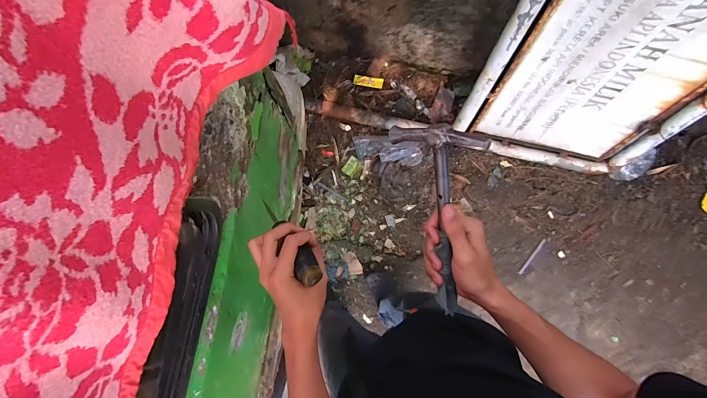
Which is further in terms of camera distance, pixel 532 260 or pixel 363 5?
pixel 532 260

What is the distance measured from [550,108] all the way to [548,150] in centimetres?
21.6

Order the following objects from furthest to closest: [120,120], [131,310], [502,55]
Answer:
[502,55], [131,310], [120,120]

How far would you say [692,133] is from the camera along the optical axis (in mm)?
1332

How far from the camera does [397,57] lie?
4.502 feet

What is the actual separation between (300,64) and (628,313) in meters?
1.666

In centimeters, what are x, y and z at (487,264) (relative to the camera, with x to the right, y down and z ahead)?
(15.2, 7.5, 38.1)

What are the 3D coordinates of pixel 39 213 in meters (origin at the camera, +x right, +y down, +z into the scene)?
(-0.217, 0.010, 0.233)

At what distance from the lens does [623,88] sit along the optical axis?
1.020m

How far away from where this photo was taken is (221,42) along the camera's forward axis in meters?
0.330

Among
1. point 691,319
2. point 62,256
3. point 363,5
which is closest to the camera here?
point 62,256

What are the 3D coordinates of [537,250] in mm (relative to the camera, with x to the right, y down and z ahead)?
(735, 207, 1344)

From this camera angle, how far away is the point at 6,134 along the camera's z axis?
209mm

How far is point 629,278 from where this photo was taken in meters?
1.321

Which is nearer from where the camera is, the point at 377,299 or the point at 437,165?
the point at 437,165

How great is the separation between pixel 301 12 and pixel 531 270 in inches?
52.35

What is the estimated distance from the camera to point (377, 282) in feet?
4.251

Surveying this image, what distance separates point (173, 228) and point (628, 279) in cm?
162.2

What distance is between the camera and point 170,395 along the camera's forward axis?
1.425ft

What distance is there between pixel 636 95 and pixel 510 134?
0.377 metres

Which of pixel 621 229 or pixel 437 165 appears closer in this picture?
pixel 437 165

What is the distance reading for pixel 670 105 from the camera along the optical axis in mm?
1015

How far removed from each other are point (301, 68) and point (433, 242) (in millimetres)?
1270
